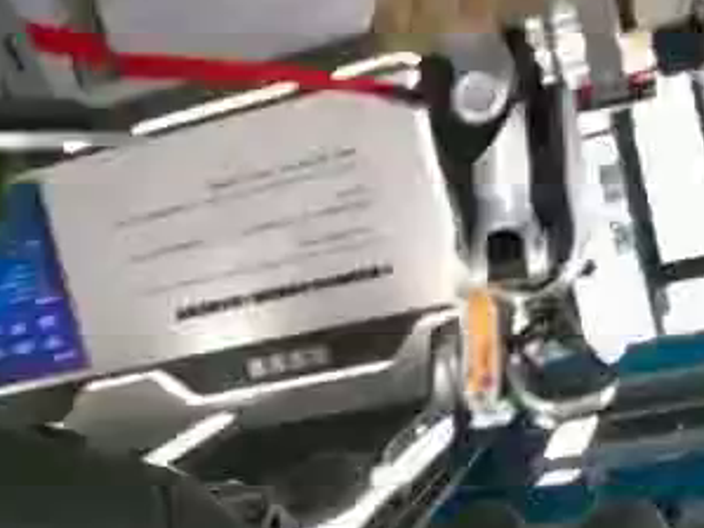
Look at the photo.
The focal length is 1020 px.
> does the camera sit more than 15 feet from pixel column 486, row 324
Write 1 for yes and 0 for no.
0
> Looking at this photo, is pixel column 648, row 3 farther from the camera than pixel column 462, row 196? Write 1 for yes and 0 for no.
1
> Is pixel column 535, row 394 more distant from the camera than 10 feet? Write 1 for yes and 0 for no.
0
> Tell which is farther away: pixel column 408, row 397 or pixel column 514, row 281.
pixel column 408, row 397
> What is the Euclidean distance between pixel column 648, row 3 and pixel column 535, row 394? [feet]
11.4 feet
